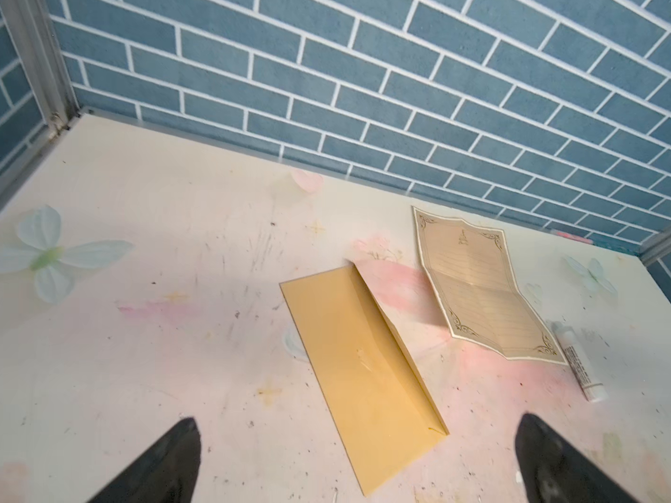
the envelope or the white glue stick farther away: The white glue stick.
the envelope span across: 11.5 centimetres.
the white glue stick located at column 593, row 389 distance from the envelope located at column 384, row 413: 31.4 centimetres.
